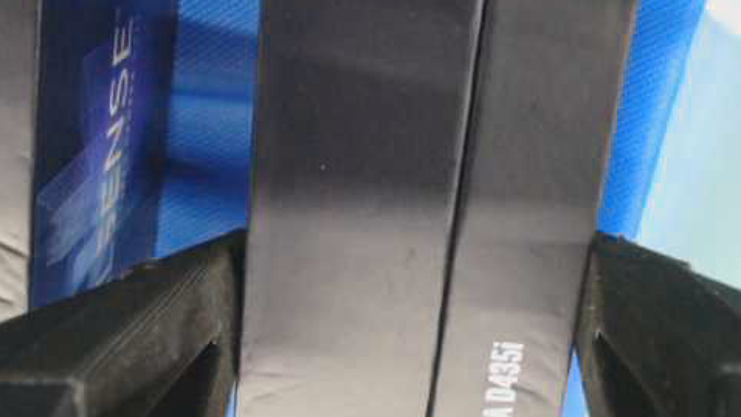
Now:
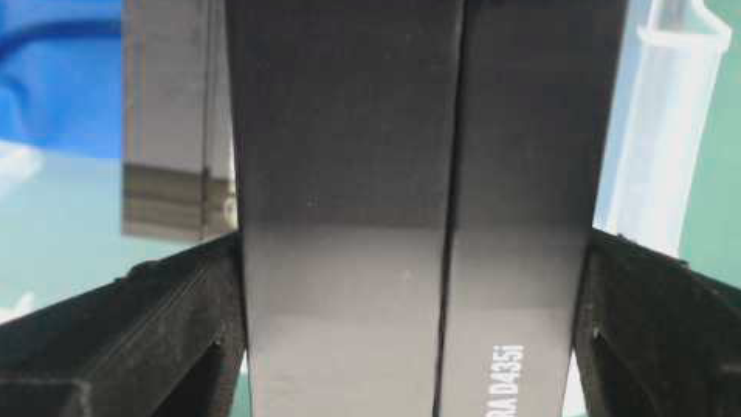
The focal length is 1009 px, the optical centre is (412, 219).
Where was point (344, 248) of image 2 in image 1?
moved
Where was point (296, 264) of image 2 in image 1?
moved
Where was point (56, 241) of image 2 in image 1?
out of view
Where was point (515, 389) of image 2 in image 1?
moved
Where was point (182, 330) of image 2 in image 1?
on the gripper
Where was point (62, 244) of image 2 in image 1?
out of view
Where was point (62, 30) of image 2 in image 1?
out of view
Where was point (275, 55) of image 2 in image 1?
moved
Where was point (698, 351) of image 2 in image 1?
on the gripper
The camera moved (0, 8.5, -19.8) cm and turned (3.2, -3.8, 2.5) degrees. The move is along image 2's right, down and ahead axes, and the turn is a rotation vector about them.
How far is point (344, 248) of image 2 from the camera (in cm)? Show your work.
Same point in image 1: it moved, so can't triangulate
Estimated depth: about 13.3 cm
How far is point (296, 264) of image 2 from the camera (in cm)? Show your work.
Same point in image 1: it moved, so can't triangulate
Estimated depth: about 13.4 cm
